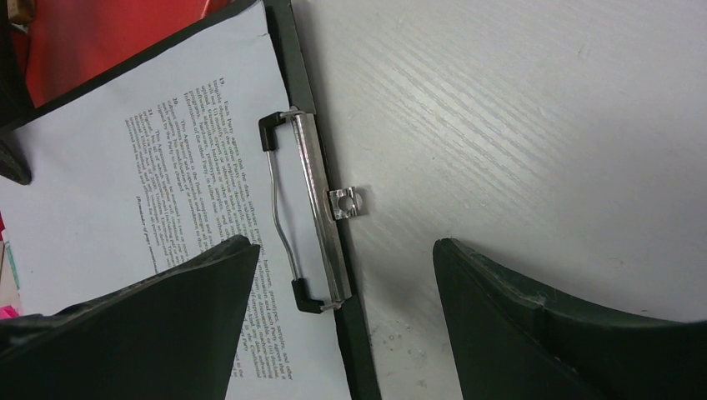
Q: Which one is farther, camera-wise: the spot at pixel column 422, row 206 or the spot at pixel column 679, row 337?
A: The spot at pixel column 422, row 206
Q: Can you tell how far the spot at pixel column 162, row 148 is from the camera? I need it in mm.
A: Around 211 mm
Q: Find out if the spot at pixel column 419, row 328 is farther than 70 mm from the camera
Return a boolean.
A: True
Q: The spot at pixel column 342, row 376 and the spot at pixel column 425, row 305: which is further from the camera?
A: The spot at pixel column 342, row 376
Q: What depth would a depth sensor at the camera report for the spot at pixel column 308, row 87? I need it in mm.
A: Around 168 mm
Q: In three-dimensional space, how far apart are the spot at pixel column 422, row 206 and the spot at pixel column 162, row 148? I need it in mm.
A: Around 155 mm
